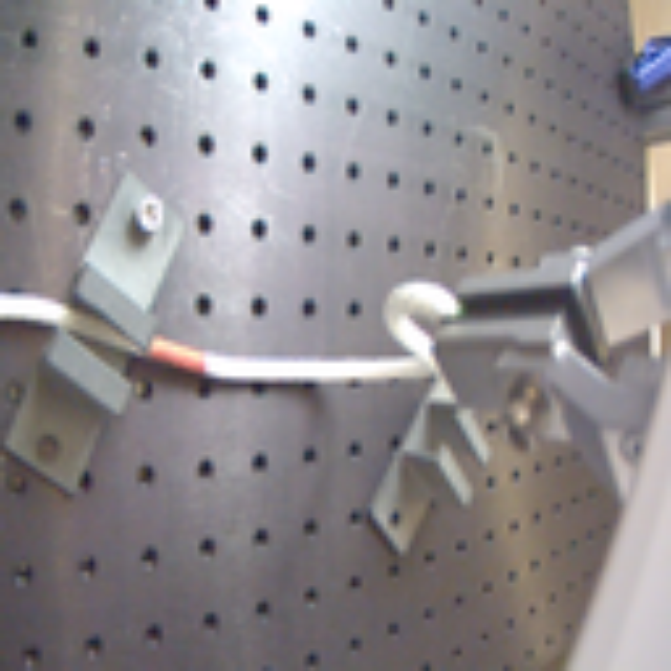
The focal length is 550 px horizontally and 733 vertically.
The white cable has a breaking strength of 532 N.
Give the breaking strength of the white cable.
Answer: 532 N
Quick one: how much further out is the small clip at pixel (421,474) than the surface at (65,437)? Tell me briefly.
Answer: Something like 9.2 centimetres.
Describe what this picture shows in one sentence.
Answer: A gripper on the right is by the looped end of a white cable, which runs past grey angled brackets in front of a metal board full of holes.
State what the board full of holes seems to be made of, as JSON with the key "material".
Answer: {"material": "metal"}
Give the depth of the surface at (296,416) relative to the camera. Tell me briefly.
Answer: Approximately 23.7 centimetres.
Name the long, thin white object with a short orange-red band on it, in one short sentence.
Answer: It is a white cable or cord.
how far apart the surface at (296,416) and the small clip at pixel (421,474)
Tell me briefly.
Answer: Straight line: 7.2 centimetres.
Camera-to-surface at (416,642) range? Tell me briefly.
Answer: About 27.9 centimetres.
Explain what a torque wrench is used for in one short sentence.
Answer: It is used to tighten a bolt or nut to a set torque.
